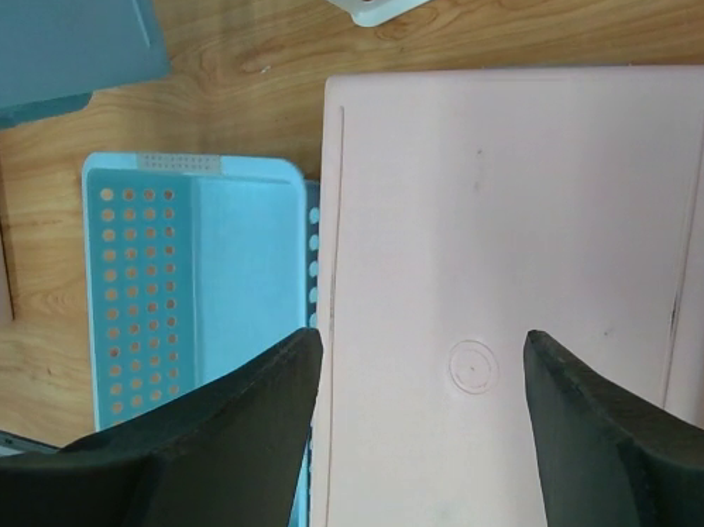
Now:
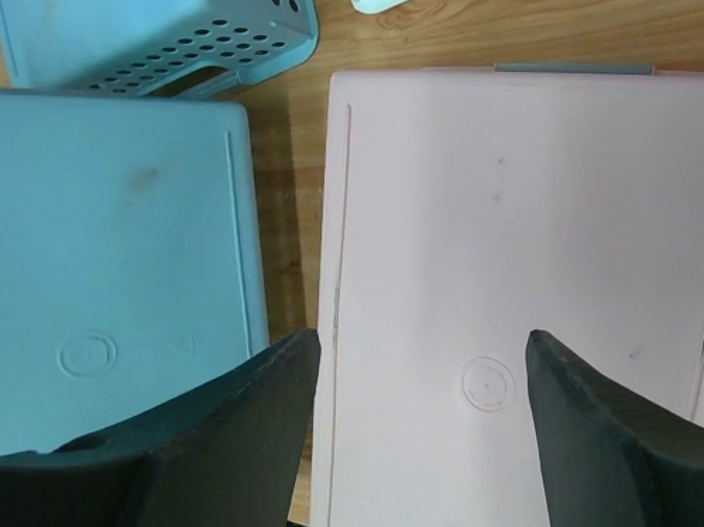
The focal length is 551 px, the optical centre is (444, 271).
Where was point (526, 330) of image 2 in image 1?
[507, 312]
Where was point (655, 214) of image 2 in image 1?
[623, 196]
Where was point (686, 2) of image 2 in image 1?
[660, 3]
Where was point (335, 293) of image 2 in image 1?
[330, 285]
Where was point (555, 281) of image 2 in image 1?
[532, 263]
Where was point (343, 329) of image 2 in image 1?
[339, 318]
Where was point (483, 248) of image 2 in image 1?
[465, 235]
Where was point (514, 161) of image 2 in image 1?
[492, 151]
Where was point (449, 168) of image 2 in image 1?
[433, 161]
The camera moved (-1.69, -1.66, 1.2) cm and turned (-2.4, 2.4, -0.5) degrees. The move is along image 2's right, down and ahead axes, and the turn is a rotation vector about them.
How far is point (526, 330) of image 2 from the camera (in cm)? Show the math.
Match in image 1: (507, 312)
Lens distortion: small
With the camera's turn undone = (507, 312) rotated by (2.4, -2.4, 0.5) degrees = (483, 289)
Parallax in x = 483 - 526 = -43 px
Pixels from centre = 483 - 444 = 39 px
Depth = (focal length * move right - pixels from centre * move ahead) / parallax = (551 * (-1.69) - 39 * 1.2) / (-43) = (-931.19 - 46.8) / (-43) = -977.99 / (-43) = 22.7 cm
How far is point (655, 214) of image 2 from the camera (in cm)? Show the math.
Match in image 1: (623, 196)
Lens distortion: small
With the camera's turn undone = (623, 196) rotated by (2.4, -2.4, 0.5) degrees = (600, 175)
Parallax in x = 600 - 655 = -55 px
Pixels from centre = 600 - 444 = 156 px
Depth = (focal length * move right - pixels from centre * move ahead) / parallax = (551 * (-1.69) - 156 * 1.2) / (-55) = (-931.19 - 187.2) / (-55) = -1118.39 / (-55) = 20.3 cm
